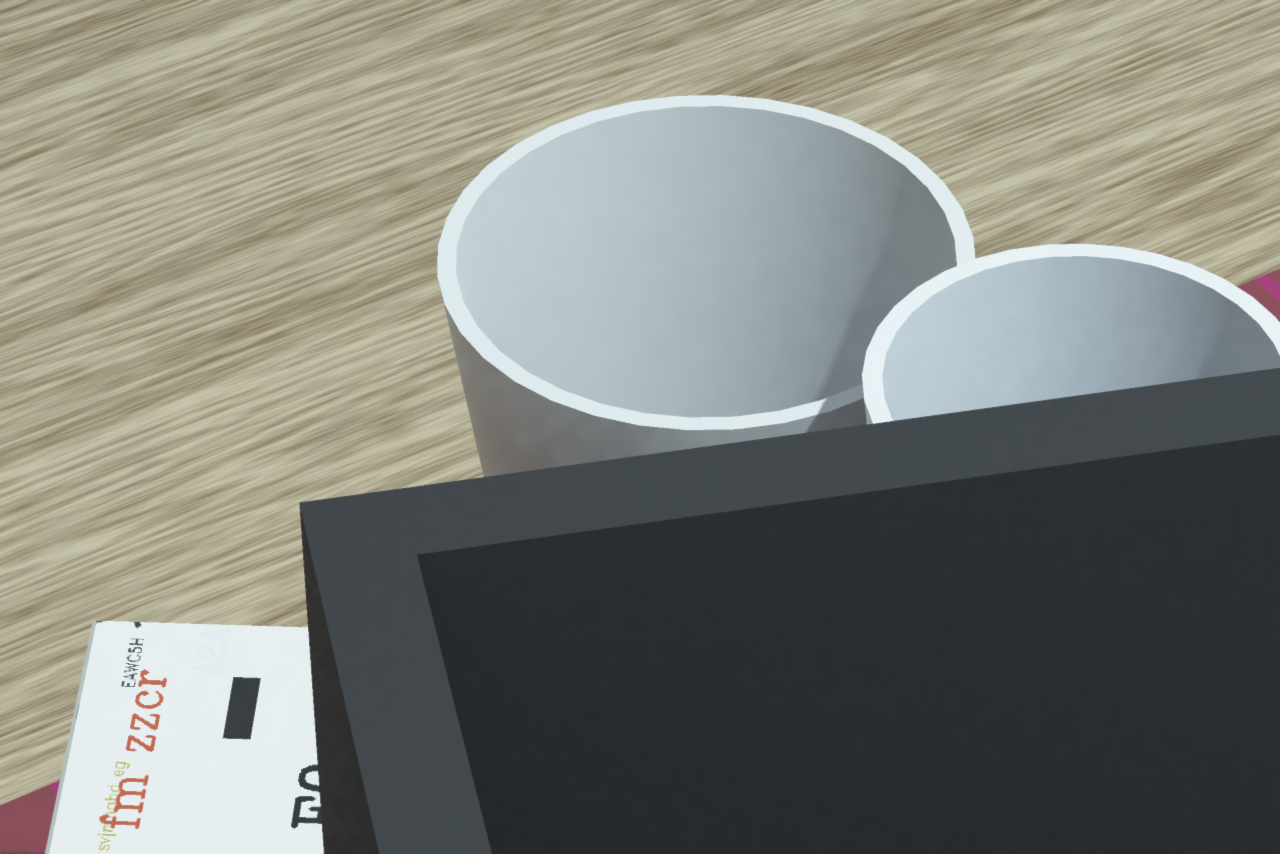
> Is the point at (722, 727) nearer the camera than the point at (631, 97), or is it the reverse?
The point at (722, 727)
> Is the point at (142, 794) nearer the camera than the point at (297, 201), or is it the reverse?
The point at (142, 794)
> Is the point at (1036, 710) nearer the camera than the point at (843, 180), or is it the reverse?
The point at (1036, 710)
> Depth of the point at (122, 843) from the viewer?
30.9 inches
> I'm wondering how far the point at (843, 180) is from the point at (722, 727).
7.6 inches
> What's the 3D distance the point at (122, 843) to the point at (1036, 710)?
5.8 inches
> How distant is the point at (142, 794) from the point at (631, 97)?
56.1 inches
